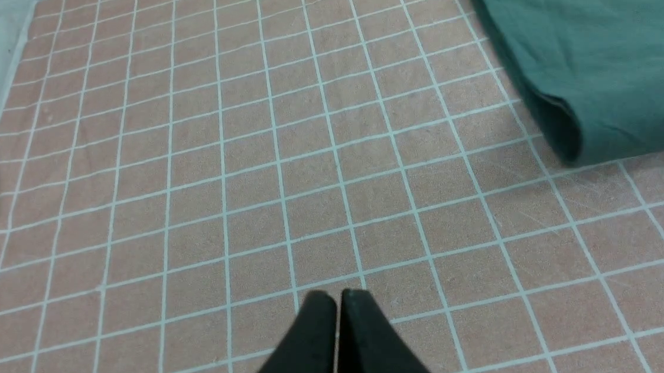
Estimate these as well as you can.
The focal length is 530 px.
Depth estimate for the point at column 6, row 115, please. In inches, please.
21.7 inches

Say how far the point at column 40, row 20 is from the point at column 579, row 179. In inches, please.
24.5 inches

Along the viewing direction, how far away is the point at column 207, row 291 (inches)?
15.0 inches

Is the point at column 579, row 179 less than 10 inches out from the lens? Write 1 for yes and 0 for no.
0

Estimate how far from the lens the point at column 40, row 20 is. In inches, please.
25.5 inches

